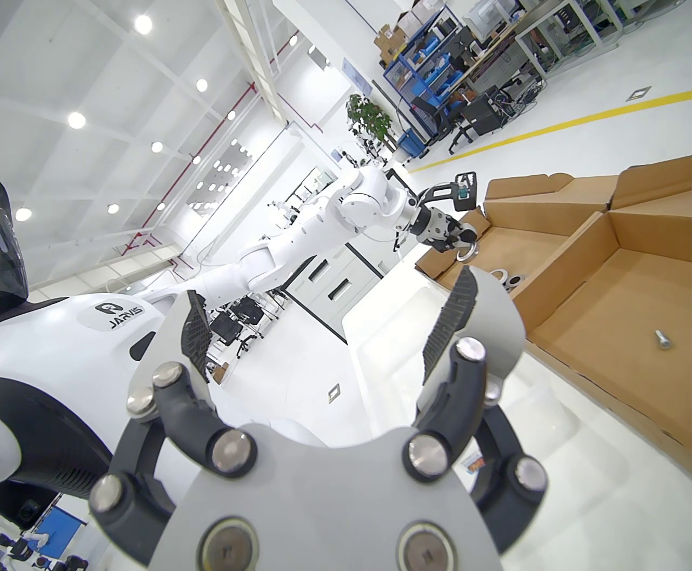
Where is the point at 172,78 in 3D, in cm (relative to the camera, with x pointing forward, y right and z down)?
(359.8, -231.7, -289.2)

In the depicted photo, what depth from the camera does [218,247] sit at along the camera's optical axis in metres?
5.889

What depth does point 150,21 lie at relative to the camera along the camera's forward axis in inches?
107.46

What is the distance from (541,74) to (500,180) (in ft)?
12.486

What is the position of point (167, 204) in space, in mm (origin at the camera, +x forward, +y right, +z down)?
(5735, -3687, -1646)

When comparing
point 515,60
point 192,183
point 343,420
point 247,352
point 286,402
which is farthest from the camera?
point 192,183

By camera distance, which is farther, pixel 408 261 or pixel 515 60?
pixel 515 60

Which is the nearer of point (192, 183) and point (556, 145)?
point (556, 145)

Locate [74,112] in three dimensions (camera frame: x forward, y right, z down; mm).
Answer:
(2826, -3022, -1948)

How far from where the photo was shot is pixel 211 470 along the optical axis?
0.053m

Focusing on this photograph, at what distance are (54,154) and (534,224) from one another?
4.818 meters

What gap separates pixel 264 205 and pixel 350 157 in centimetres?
214.9

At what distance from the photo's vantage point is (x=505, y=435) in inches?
2.72

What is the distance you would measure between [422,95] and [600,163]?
3.208 m

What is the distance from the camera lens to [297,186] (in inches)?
220.86

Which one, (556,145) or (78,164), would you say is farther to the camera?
(78,164)

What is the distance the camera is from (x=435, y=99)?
12.177ft

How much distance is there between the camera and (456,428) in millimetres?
60

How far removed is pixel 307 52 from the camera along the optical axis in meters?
5.196

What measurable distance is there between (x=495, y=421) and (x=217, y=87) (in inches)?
237.72

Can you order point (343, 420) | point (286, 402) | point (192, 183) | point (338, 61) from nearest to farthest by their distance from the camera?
point (343, 420)
point (286, 402)
point (338, 61)
point (192, 183)

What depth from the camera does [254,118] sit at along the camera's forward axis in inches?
222.66

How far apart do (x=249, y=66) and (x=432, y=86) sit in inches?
130.19
